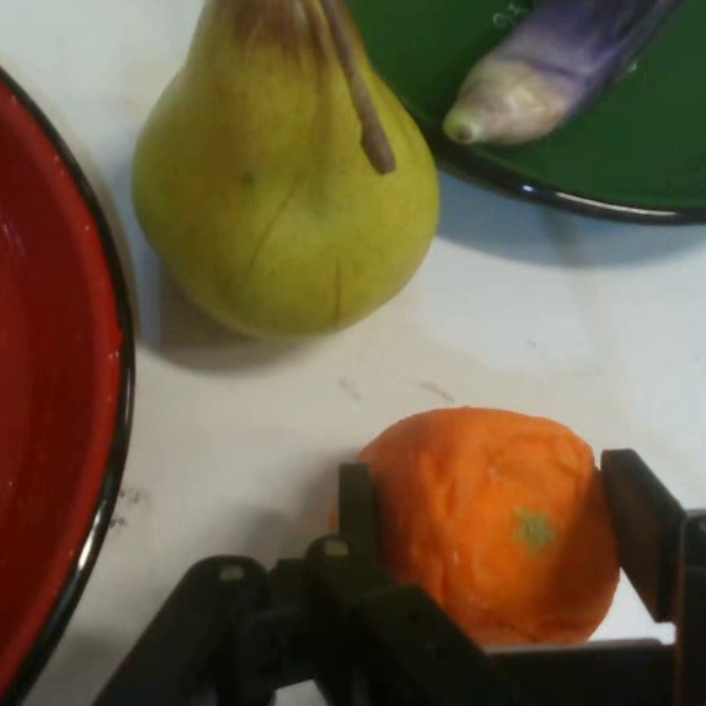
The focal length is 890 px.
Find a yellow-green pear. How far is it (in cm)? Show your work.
Pixel: (284, 177)
Endpoints: (194, 35), (362, 318)
Size in the image = √((362 - 194)² + (318 - 35)²) = 329 px
Physical size ≈ 7.3 cm
Depth = focal length × physical size / size in the image = 890 × 7.3 / 329 = 19.7 cm
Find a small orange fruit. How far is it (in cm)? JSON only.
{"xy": [497, 521], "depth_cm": 16.1}
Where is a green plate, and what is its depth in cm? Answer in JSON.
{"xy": [678, 133], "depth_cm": 29.7}
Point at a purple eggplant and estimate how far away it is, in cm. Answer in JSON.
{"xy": [546, 71], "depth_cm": 25.3}
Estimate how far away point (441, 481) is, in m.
0.164
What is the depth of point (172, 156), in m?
0.196
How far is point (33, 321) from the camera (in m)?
0.218
